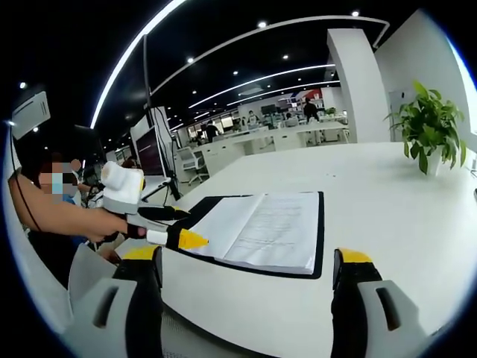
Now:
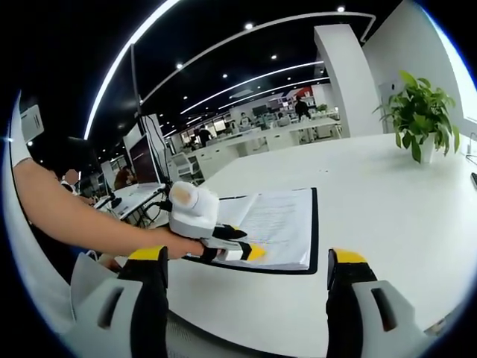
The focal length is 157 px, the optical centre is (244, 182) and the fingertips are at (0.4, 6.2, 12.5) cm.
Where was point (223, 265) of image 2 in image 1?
[225, 264]
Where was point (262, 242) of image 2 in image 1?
[267, 243]
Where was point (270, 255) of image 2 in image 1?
[275, 257]
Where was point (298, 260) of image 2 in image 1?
[303, 264]
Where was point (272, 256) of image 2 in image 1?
[277, 258]
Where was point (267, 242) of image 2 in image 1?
[272, 243]
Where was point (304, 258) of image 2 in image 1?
[309, 262]
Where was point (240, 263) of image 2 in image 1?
[243, 263]
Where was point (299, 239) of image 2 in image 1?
[304, 243]
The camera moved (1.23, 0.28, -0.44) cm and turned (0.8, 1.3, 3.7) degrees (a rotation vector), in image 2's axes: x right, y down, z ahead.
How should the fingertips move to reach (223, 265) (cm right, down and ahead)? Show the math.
In image 1: (225, 264)
Lens distortion: too large to triangulate
Depth ~ 30.6 cm
Right of the camera ~ -4.7 cm
Down from the camera ~ 18.0 cm
Offset = (right, down, depth) - fingertips = (-4.7, 18.0, 30.6) - (0.4, 6.2, 12.5) = (-5.1, 11.8, 18.1) cm
Is that point where the fingertips would close? no
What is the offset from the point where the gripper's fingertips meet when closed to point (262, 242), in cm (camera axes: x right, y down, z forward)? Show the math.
In image 1: (267, 243)
Lens distortion: small
Corrected for the turn = (267, 243) rotated by (-0.8, -1.3, -3.7) degrees = (267, 244)
Parallax in x = 267 - 262 = 5 px, too small to triangulate
Depth ~ 32.2 cm
Right of the camera ~ 3.9 cm
Down from the camera ~ 13.1 cm
Offset = (right, down, depth) - fingertips = (3.9, 13.1, 32.2) - (0.4, 6.2, 12.5) = (3.5, 6.9, 19.7) cm
Is that point where the fingertips would close? no
